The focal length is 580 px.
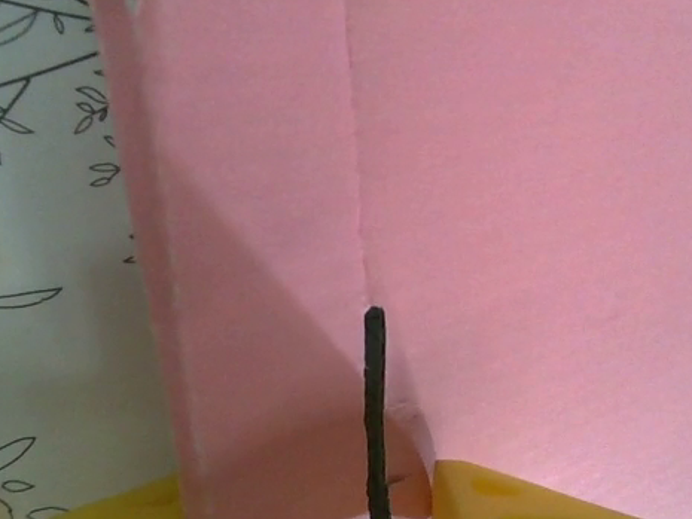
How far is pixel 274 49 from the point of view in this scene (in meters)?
0.078

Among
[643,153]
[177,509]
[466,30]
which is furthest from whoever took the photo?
[643,153]

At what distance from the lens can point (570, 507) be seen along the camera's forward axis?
0.243 ft

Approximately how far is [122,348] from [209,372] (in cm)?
2.0

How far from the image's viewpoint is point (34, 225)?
8.3cm

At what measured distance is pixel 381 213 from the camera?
9.3cm

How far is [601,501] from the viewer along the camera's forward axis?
0.447 feet

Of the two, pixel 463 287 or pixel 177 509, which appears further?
pixel 463 287

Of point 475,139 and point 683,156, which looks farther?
point 683,156

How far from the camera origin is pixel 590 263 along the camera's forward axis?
118 mm

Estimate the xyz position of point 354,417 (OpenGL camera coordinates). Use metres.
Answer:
(0.001, -0.026, -0.094)

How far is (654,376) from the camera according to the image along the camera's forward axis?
0.135 m

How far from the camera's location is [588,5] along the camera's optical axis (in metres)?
0.107

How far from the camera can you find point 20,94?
7.9 cm

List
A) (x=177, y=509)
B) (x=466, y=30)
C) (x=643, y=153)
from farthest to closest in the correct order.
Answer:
(x=643, y=153) → (x=466, y=30) → (x=177, y=509)

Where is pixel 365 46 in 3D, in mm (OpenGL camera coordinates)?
(3, 32, -88)

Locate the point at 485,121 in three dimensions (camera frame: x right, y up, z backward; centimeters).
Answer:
(2.4, 2.3, -10.0)

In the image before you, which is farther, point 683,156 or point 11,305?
point 683,156

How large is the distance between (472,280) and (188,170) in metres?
0.054

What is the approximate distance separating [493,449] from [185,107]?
0.284 ft

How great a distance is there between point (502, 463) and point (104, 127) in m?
0.097

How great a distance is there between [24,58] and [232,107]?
0.102 ft
